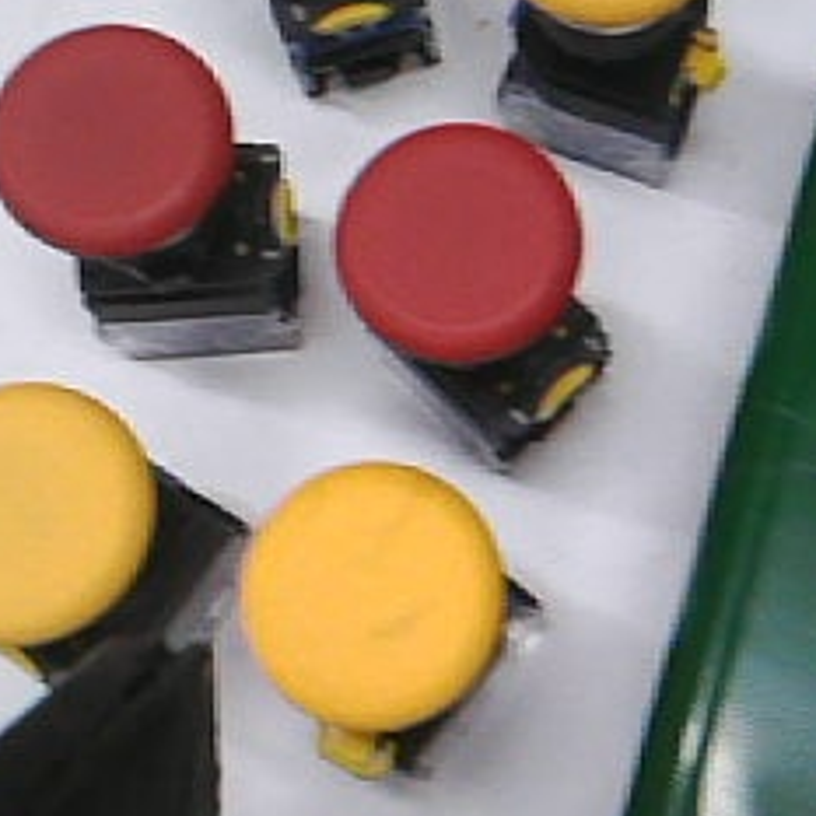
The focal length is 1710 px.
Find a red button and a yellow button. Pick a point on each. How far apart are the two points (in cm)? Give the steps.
Red button: pixel (113, 124), depth ≈ 26.9 cm
Yellow button: pixel (29, 492), depth ≈ 25.2 cm
Difference in the image plane ≈ 5.7 cm
Depth difference = 26.9 − 25.2 = 1.7 cm
Distance = √(difference in the image plane² + depth difference²) = √(5.7² + 1.7²) = 5.9 cm
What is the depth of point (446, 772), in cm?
31.1
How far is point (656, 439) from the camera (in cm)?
32.9
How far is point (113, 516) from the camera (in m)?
0.251
